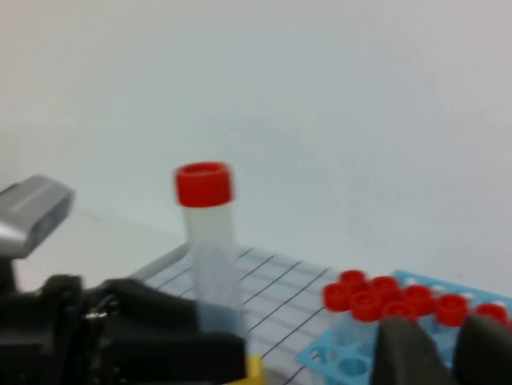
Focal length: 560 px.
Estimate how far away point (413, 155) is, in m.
0.634
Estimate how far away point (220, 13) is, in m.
0.739
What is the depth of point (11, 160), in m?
1.296
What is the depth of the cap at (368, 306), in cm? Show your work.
Real size: about 2.6 cm
Endpoints: (351, 306), (381, 306)
Size in pixels = 381 - 351 = 30 px
Distance = focal length * real size / size in pixels = 560 * 2.6 / 30 = 48.5 cm
